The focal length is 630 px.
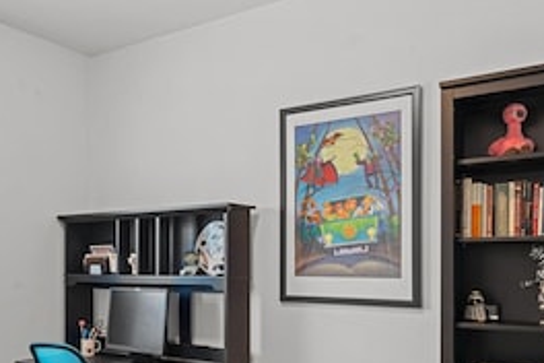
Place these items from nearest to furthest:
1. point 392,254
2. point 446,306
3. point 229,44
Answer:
point 446,306
point 392,254
point 229,44

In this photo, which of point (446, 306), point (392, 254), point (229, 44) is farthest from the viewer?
point (229, 44)

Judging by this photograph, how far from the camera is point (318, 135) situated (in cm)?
326

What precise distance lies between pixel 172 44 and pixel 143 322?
1638mm

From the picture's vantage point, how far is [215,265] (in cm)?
325

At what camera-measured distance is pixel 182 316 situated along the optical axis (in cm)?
346

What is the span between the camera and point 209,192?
356 cm

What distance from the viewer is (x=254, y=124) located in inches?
136

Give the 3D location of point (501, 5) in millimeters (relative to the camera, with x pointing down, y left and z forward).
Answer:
(-704, -903, 2943)

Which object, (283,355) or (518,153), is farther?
(283,355)

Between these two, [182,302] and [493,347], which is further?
[182,302]

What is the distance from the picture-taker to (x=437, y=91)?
9.93 feet

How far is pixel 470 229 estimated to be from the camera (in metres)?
2.62

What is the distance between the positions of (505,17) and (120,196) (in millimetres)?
2213

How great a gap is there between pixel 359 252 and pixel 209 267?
76cm

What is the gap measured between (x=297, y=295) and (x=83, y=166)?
66.6 inches

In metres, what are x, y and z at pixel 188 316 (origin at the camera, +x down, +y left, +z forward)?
(0.76, 0.47, 3.46)

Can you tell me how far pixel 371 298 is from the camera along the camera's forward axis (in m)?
3.04

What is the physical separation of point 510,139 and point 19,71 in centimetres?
255

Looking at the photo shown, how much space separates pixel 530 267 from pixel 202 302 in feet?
5.21

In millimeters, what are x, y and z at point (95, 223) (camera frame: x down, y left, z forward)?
(268, 1134, 3892)

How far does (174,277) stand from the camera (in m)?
3.27

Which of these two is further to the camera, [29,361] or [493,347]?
[29,361]
